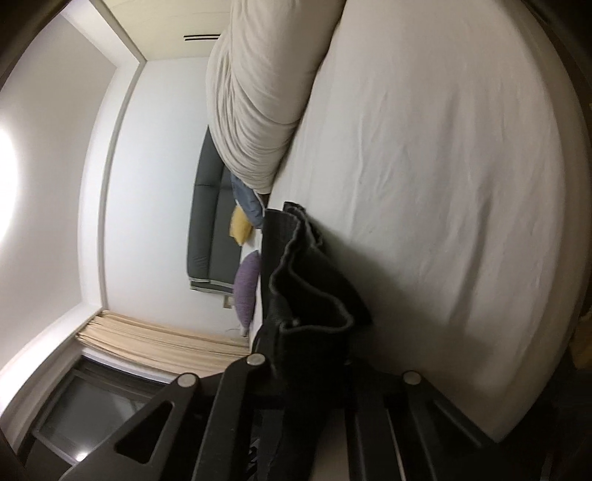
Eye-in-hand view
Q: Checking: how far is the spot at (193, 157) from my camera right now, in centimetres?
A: Roughly 186.2 centimetres.
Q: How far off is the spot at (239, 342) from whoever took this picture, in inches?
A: Roughly 81.2 inches.
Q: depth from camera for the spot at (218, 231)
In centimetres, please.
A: Roughly 200.9 centimetres.
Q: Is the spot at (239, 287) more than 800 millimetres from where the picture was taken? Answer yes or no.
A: Yes.
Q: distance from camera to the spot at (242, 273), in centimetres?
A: Roughly 117.7 centimetres.
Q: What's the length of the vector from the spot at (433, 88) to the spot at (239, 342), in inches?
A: Roughly 90.1 inches.
